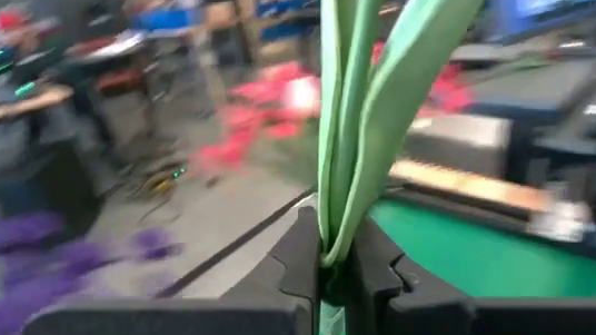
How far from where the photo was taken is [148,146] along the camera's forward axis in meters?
3.35

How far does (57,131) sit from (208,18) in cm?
205.3

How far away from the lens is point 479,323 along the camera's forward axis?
36 mm

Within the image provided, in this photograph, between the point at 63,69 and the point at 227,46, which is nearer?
the point at 63,69

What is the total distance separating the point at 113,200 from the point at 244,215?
1.12 m

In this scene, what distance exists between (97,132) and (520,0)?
330.3 centimetres

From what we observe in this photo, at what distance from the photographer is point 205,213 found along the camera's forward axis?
7.962 feet

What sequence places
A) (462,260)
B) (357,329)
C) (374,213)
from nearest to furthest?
(357,329) → (462,260) → (374,213)

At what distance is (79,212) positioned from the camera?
2.29 metres

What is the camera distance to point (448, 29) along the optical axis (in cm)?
7.8

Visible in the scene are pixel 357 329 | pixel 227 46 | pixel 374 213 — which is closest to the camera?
pixel 357 329

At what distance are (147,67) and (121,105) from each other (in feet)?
3.70

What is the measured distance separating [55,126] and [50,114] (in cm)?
9.4

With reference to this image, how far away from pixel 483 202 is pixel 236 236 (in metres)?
1.67

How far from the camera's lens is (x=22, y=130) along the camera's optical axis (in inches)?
95.97

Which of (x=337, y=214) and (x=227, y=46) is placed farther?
(x=227, y=46)

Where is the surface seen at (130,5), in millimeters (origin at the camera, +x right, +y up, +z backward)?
(-1470, 1426, -3094)

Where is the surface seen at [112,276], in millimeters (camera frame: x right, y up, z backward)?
(-1010, -594, -1946)

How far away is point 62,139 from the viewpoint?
2.34 m

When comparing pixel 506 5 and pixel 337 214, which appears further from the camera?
pixel 506 5

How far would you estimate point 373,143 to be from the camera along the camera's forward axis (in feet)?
0.27

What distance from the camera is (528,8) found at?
807 mm

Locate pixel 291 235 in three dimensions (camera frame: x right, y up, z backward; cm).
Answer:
(-0.1, -1.6, -8.5)
